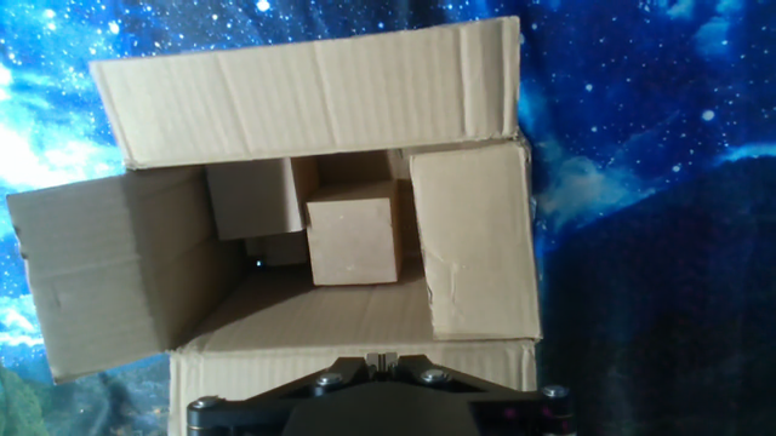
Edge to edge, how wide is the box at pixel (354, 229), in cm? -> 6.1 cm
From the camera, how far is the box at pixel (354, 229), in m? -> 0.360 m
